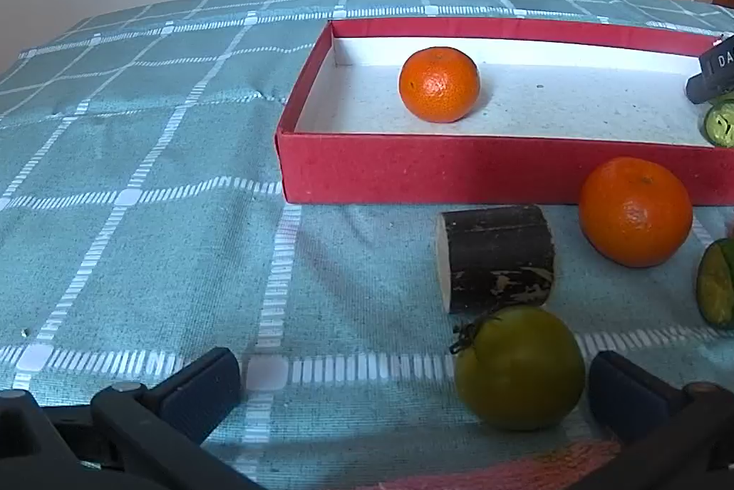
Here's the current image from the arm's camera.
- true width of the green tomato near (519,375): 1.3 inches
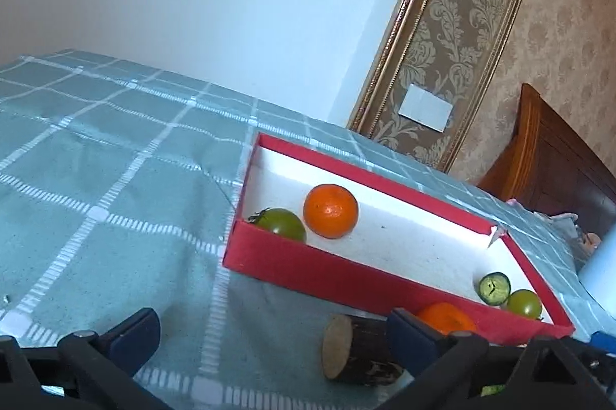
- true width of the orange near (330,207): 1.7 inches
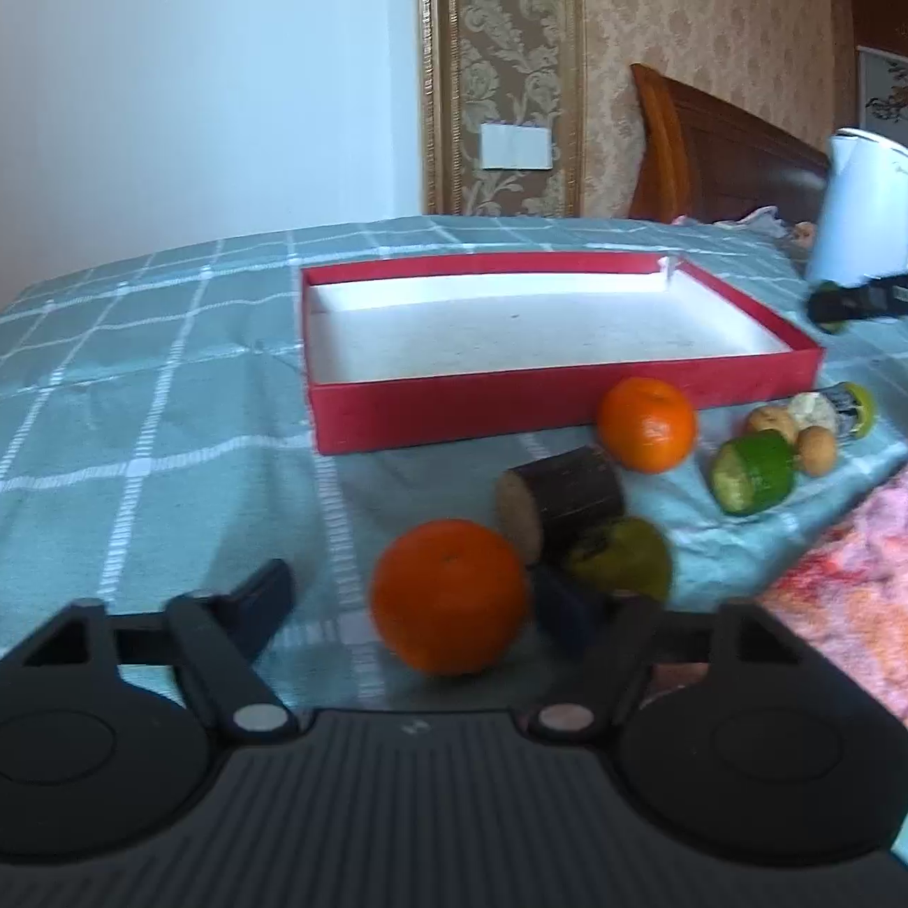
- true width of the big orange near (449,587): 1.6 inches
